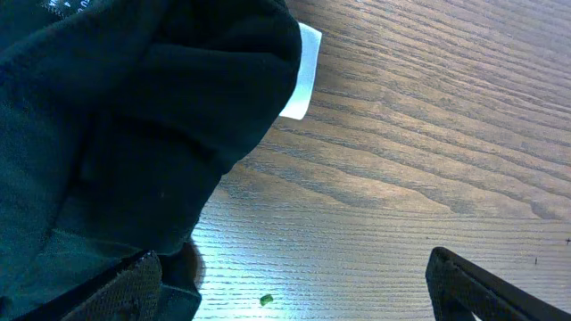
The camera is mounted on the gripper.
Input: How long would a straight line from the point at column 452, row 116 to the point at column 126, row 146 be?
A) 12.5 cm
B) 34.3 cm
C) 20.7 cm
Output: C)
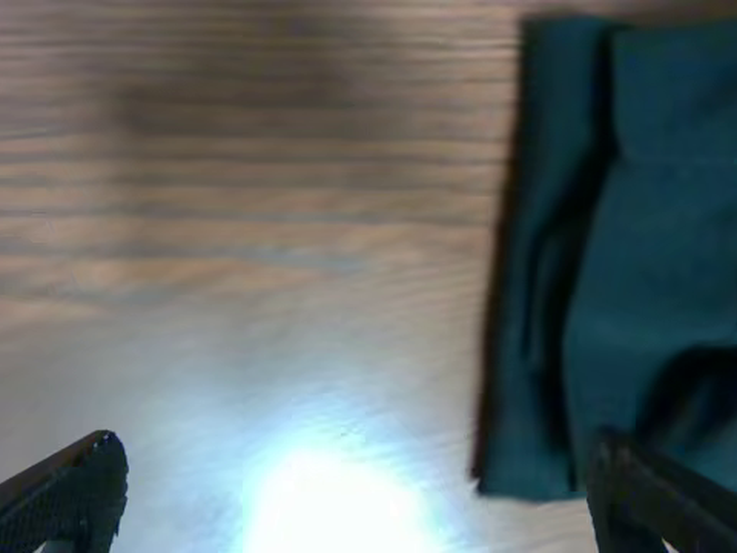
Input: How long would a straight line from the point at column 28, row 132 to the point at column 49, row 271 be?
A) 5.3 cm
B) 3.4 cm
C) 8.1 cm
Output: A)
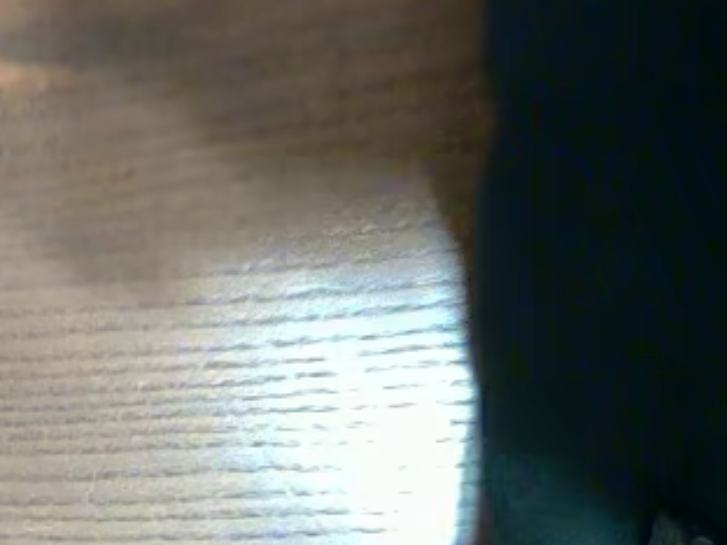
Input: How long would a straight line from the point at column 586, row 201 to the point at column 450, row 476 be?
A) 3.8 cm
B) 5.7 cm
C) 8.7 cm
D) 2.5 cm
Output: B)
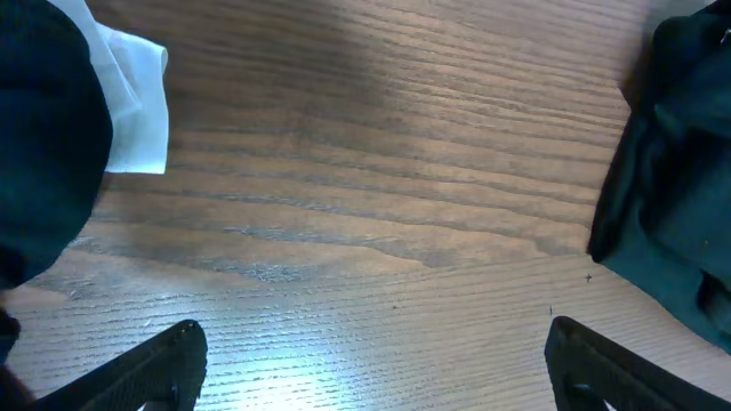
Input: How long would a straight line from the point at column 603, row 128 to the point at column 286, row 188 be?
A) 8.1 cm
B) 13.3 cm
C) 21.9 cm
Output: C)
